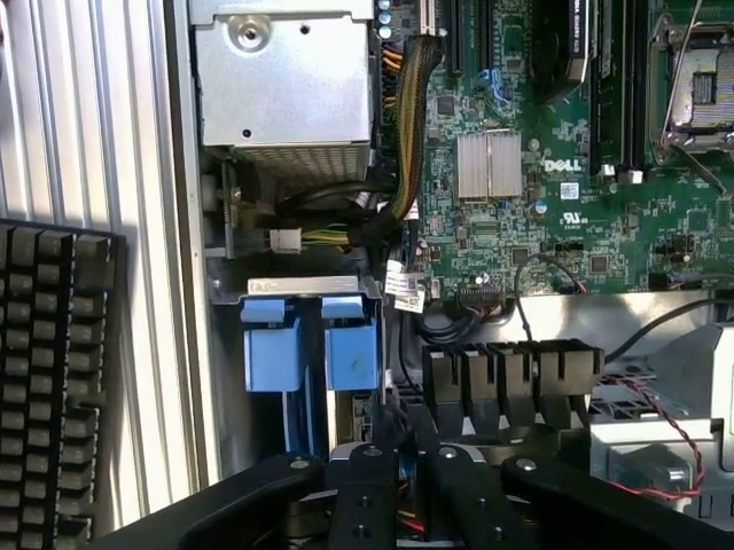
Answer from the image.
**I'd like the distance from the camera to point (188, 456). Report lengths in meters. Digits only.**
0.356

**Report the depth value at point (17, 141). Report lengths in meters. Digits only.**
0.325

**ok so point (358, 401) and point (662, 359), which one is further away from the camera in this shot**
point (662, 359)

**Depth check: which is nearer the camera, point (502, 403) or point (217, 187)?**
point (217, 187)

**the depth at point (40, 322), in meters? Digits only.**
0.302

**Next, the distance between point (217, 187) and point (358, 401). Report lengths in meters. Digits only.**
0.109

